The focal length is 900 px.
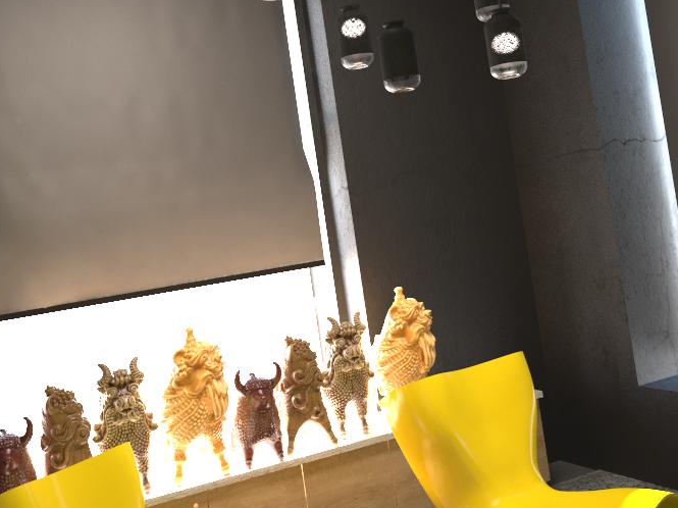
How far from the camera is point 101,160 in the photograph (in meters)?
4.33

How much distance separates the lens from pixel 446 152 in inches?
198

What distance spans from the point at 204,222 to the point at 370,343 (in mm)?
1068

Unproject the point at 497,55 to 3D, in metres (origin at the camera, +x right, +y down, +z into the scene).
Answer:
(0.53, -0.66, 2.99)

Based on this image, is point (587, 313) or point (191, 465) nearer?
point (191, 465)

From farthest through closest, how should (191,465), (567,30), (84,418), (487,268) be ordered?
(487,268) → (567,30) → (191,465) → (84,418)

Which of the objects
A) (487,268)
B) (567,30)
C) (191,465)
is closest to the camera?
(191,465)

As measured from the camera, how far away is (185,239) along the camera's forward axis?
14.8ft

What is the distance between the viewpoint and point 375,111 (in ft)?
15.8

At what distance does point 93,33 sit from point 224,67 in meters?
0.70

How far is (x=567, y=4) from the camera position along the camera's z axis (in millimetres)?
4668

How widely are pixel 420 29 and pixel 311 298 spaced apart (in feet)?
5.36

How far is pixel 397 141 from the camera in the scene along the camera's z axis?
4874mm

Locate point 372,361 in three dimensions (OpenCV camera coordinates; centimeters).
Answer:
(16, 51, 441)

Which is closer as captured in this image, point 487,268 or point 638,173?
point 638,173

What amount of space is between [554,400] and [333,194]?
1.74 meters

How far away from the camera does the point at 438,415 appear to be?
3617mm

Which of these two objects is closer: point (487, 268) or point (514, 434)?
point (514, 434)

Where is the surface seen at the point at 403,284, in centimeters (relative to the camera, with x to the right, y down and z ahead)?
(34, 16, 487)

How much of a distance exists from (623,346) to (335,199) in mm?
1650

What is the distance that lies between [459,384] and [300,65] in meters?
2.04

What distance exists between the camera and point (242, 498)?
4.00m

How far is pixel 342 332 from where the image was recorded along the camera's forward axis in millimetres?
4204
